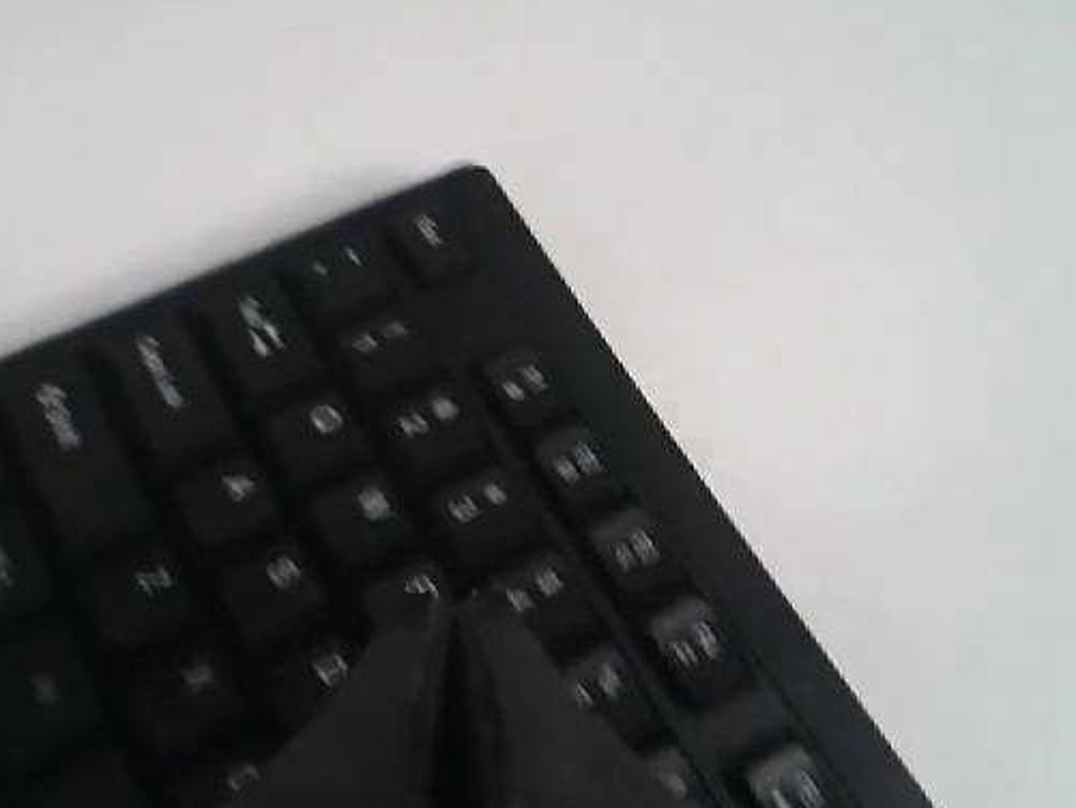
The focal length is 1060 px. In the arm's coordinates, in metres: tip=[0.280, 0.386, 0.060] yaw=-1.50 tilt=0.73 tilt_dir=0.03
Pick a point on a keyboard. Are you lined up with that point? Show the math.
Keyboard: at (117, 553)
Spot straight below the gripper: (417, 770)
Offset right in the image ≈ -0.053 m
Offset up in the image ≈ 0.033 m
Image right, in the arm's axes = (cos(yaw), sin(yaw)) = (cos(-1.50), sin(-1.50)) = (0.071, -0.997)
Image up, in the arm's axes = (-sin(yaw), cos(yaw)) = (0.997, 0.071)
Move = offset right × image right + offset up × image up = -0.053 × (0.071, -0.997) + 0.033 × (0.997, 0.071) = (0.029, 0.055) m
Target = tip + move = (0.280, 0.386) + (0.029, 0.055) = (0.309, 0.441) m
Length of the move = √(0.029² + 0.055²) = 0.062 m
Lined up (within 0.02 m)? 0.062 ≥ 0.02, so no
